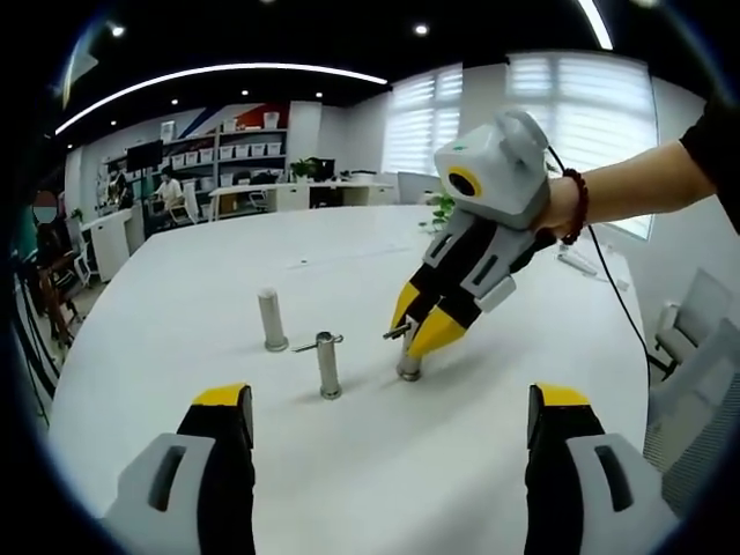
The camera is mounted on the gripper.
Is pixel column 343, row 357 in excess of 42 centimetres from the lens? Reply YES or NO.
NO
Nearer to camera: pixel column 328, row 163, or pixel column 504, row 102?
pixel column 504, row 102
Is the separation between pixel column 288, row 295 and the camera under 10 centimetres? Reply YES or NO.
NO
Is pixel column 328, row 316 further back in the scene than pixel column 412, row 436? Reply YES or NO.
YES
